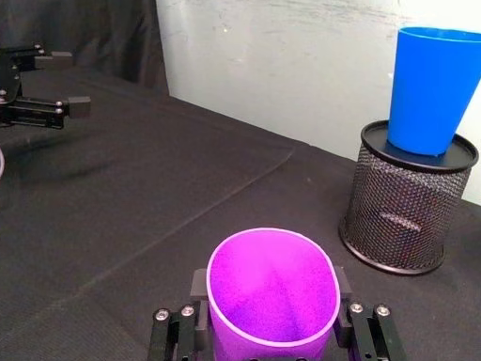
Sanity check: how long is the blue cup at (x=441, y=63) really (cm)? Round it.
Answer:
9
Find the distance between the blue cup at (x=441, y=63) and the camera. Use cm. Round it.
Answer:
23
